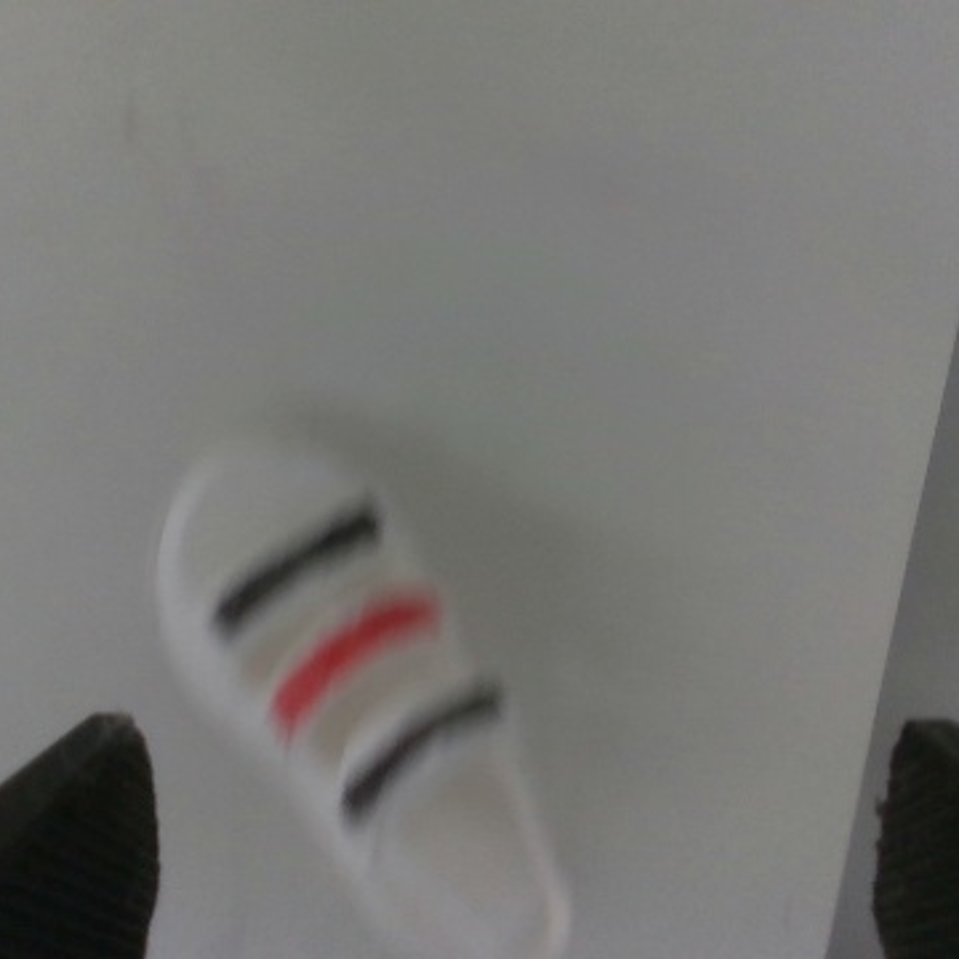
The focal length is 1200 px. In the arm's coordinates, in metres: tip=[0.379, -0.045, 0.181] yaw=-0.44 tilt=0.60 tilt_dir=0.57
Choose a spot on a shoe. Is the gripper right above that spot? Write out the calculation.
Shoe: pixel (352, 685)
Spot straight below the gripper: (270, 736)
Error right in the picture: about 0.014 m
Error up in the picture: about 0.010 m
Picture right, in the arm's axes = (cos(yaw), sin(yaw)) = (cos(-0.44), sin(-0.44)) = (0.905, -0.426)
Picture up, in the arm's axes = (-sin(yaw), cos(yaw)) = (0.426, 0.905)
Move = error right * picture right + error up * picture up = 0.014 * (0.905, -0.426) + 0.010 * (0.426, 0.905) = (0.017, 0.003) m
Goal = tip + move = (0.379, -0.045) + (0.017, 0.003) = (0.396, -0.042) m
Length of the move = sqrt(0.017^2 + 0.003^2) = 0.017 m
Lined up (within 0.02 m)? 0.017 < 0.02, so yes
